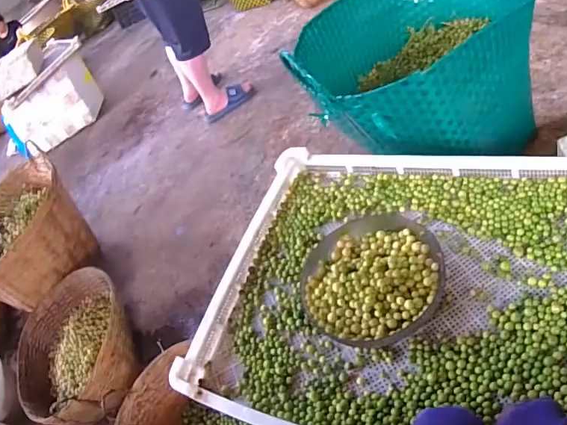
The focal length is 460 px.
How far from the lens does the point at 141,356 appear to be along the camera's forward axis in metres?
1.343

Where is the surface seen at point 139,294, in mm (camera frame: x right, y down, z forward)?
(-531, 296, 1579)

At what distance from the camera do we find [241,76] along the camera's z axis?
2183 millimetres

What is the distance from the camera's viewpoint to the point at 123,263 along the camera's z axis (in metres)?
1.717

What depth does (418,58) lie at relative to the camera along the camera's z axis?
53.42 inches

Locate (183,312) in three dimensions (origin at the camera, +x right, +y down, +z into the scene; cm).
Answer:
(-33.0, 31.6, 141.7)

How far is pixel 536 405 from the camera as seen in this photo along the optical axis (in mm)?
468

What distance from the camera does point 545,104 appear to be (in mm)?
1296

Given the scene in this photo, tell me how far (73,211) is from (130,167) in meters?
0.542

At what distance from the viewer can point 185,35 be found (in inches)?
68.01

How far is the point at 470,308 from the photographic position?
68.4 cm

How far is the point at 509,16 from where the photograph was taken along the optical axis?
3.014 feet

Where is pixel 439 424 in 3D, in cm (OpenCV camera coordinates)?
(16.6, 26.2, 48.9)
